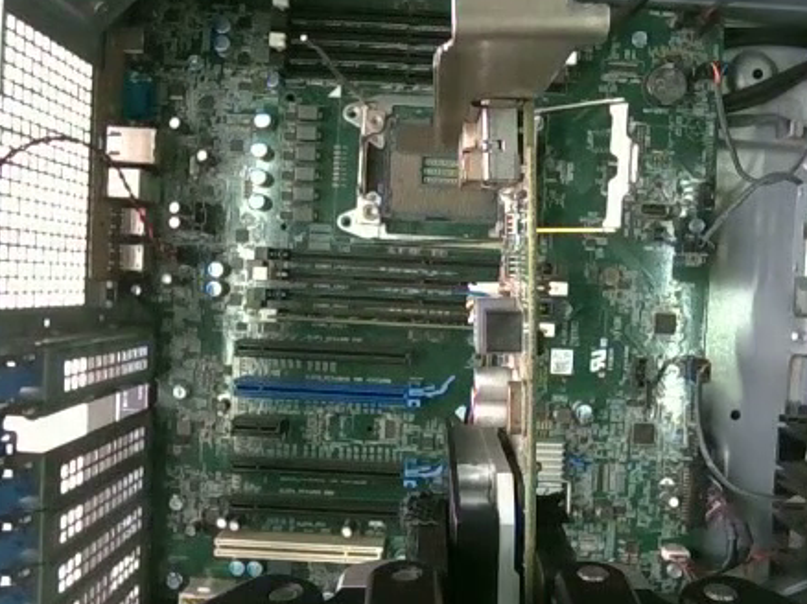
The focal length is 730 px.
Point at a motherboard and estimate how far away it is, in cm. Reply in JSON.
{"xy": [339, 323], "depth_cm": 37.5}
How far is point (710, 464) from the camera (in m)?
0.347
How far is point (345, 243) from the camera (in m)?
0.375
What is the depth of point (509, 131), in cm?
13.7
